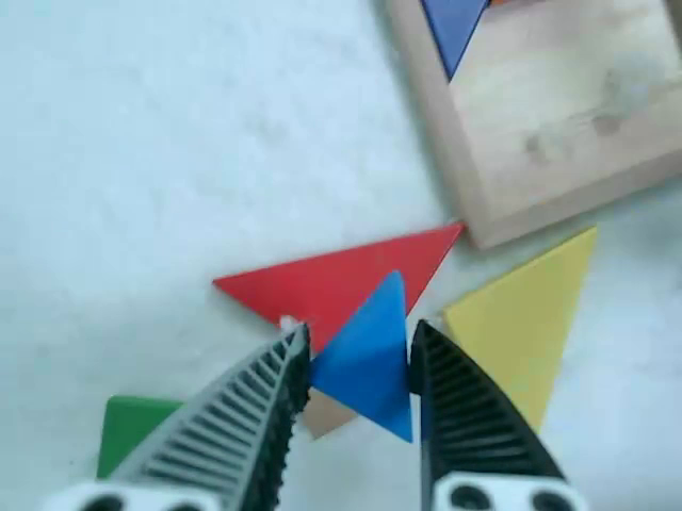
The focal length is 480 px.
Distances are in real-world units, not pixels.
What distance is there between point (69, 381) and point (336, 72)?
6.20 inches

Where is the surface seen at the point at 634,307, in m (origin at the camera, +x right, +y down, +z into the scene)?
(0.119, 0.021, 0.195)

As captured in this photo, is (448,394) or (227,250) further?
(227,250)

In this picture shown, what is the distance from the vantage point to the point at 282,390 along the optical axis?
0.335ft

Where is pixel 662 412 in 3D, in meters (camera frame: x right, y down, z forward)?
(0.129, 0.063, 0.193)

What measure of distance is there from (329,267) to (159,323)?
0.226ft

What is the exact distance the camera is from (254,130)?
0.190 m

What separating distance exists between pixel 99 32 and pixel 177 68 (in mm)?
33

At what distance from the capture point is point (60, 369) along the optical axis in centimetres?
18.3

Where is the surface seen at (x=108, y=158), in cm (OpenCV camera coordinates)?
(-9.0, -3.8, 18.7)

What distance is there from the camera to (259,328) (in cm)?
18.8

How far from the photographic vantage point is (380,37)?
0.633 ft

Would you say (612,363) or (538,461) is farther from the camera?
(612,363)

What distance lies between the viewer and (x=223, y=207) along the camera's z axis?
18.8cm

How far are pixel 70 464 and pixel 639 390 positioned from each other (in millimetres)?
224

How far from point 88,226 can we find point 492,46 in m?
0.172

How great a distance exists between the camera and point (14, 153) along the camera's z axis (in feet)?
0.607

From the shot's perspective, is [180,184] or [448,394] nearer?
[448,394]

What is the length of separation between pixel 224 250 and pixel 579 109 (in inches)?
5.97

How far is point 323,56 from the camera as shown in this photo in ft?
0.631

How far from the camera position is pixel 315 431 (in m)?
0.187
